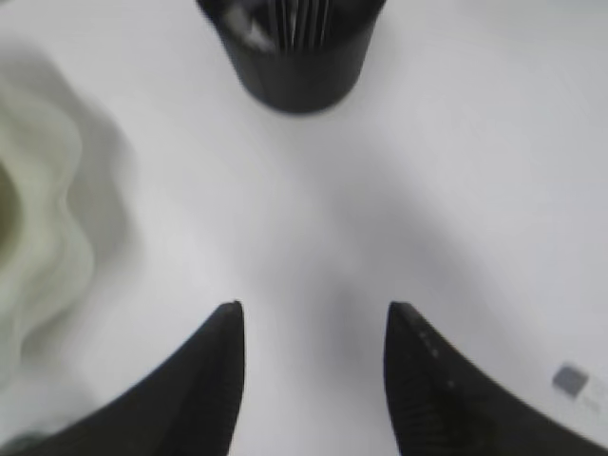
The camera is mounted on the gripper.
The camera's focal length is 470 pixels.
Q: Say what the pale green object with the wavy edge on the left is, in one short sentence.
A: It looks like a bowl or dish with a wavy rim.
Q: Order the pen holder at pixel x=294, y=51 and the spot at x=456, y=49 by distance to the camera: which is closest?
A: pen holder at pixel x=294, y=51
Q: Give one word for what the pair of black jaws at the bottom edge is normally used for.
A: Gripping
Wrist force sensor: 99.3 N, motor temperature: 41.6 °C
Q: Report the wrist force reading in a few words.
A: 99.3 N
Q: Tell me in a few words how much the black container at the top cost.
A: Can't tell from the photo.
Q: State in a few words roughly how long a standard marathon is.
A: About 42.2 kilometres
